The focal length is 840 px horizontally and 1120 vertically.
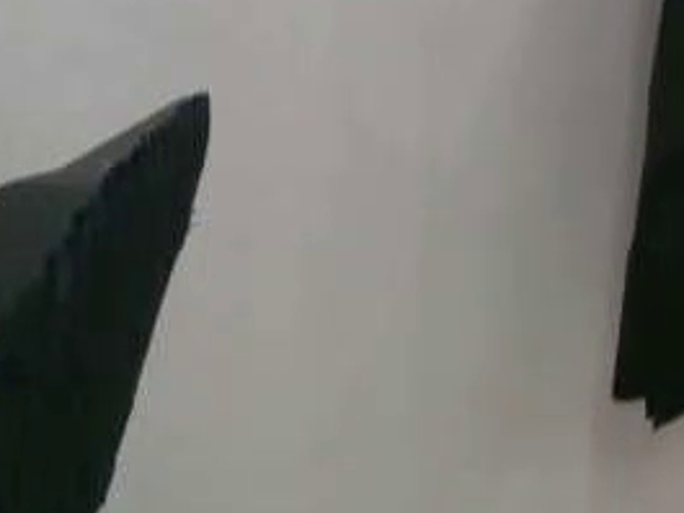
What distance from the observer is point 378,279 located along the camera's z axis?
51.3cm

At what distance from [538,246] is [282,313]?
0.524ft

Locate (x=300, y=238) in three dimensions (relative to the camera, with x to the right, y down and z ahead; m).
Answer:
(-0.022, -0.009, 0.509)

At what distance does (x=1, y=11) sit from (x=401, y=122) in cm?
22.7

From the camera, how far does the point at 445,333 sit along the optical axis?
1.708ft

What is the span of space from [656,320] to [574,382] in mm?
98

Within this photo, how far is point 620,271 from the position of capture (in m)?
0.494

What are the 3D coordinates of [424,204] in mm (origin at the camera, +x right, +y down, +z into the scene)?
(51, -23, 492)

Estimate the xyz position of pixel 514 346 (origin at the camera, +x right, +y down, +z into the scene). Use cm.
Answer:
(11.0, 4.3, 51.9)

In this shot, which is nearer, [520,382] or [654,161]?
[654,161]

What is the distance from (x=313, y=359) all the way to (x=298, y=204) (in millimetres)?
80

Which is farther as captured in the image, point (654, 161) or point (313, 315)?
point (313, 315)

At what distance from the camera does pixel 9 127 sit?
50.6 centimetres

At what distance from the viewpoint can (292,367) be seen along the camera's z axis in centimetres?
54.2

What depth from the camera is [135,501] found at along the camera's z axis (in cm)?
59.1

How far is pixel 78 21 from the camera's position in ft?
1.569

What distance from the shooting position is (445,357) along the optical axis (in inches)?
20.73

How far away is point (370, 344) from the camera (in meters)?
0.529

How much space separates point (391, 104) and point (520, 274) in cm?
11.2

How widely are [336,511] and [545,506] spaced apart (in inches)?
5.50
